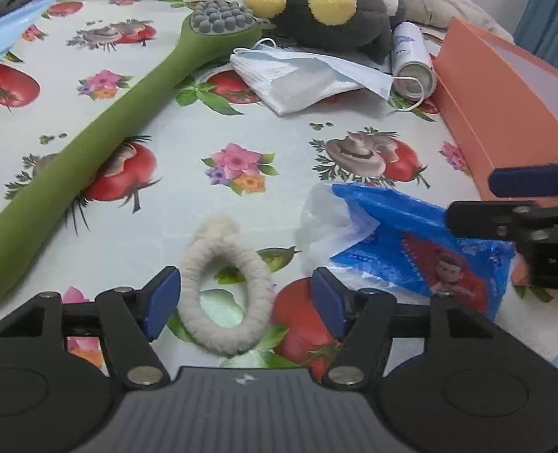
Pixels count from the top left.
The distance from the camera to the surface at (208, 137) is 28.1 centimeters.
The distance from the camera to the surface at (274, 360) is 18.0 centimeters.
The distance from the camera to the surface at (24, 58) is 27.6 centimeters.
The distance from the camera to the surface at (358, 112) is 35.4 centimeters.
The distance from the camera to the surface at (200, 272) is 19.0 centimeters.
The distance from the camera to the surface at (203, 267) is 19.4 centimeters.
